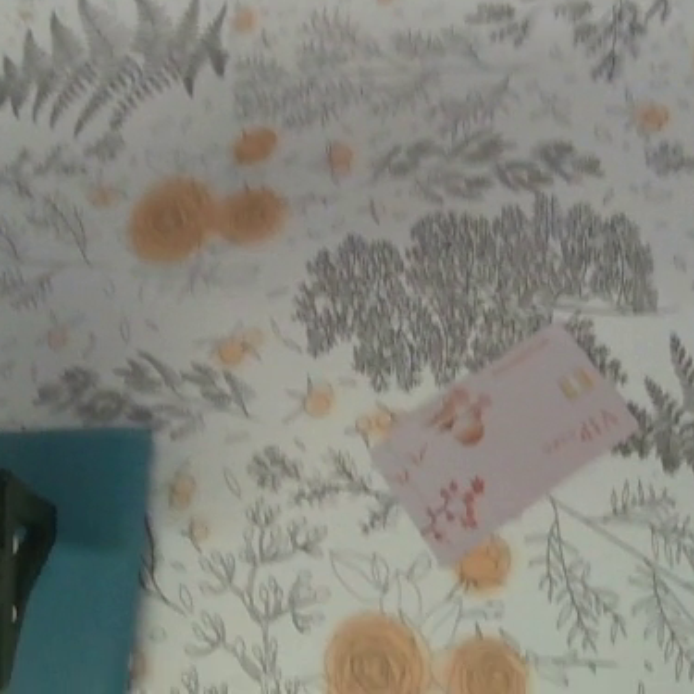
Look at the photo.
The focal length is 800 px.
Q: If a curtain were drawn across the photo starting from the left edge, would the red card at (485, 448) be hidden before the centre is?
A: No.
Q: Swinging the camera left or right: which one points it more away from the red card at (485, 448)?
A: Left.
